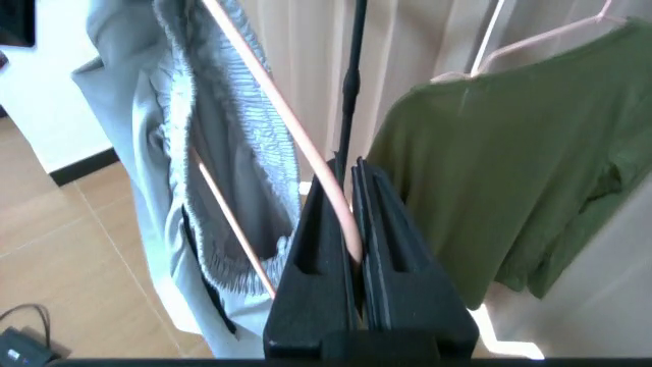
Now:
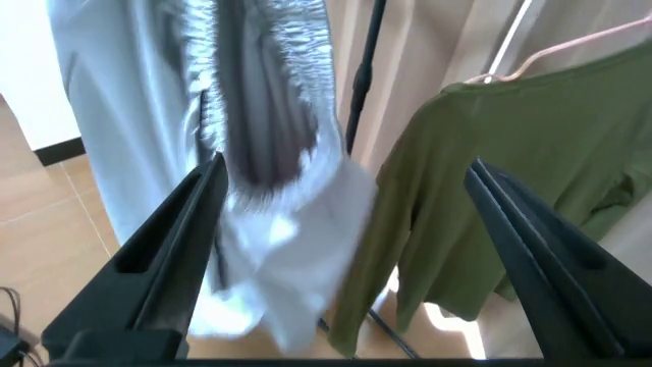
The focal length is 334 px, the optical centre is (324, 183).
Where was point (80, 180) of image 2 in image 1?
[96, 197]
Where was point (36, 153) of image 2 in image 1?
[50, 175]
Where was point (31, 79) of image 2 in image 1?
[40, 104]
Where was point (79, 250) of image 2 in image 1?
[99, 264]
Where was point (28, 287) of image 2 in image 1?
[55, 303]
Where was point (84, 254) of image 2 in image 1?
[103, 268]
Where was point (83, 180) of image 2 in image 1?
[98, 197]
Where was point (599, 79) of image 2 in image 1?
[569, 69]
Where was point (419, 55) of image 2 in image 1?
[406, 53]
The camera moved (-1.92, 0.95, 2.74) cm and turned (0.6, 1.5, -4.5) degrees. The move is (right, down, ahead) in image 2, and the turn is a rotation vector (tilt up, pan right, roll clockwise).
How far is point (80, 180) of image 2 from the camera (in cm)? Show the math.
In image 1: (96, 197)
Lens distortion: small
With the camera's turn undone = (96, 197) rotated by (-0.6, -1.5, 4.5) degrees = (82, 182)
Disparity in x = 82 - 80 = 2 px, too small to triangulate
Depth by eye: about 137.9 cm
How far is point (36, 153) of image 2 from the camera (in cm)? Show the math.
In image 1: (50, 175)
Lens distortion: small
With the camera's turn undone = (50, 175) rotated by (-0.6, -1.5, 4.5) degrees = (37, 156)
Disparity in y = 156 - 153 = 3 px, too small to triangulate
Depth by eye: about 140.6 cm
